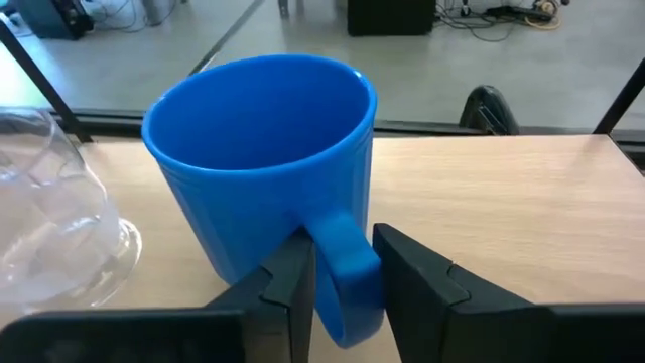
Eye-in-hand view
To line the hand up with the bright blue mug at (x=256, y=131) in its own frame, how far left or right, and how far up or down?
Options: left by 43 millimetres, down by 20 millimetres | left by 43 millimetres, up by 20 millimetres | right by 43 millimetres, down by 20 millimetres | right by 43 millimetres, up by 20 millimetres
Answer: left by 43 millimetres, up by 20 millimetres
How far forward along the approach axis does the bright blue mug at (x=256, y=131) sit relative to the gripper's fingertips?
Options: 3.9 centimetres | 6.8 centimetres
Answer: 6.8 centimetres
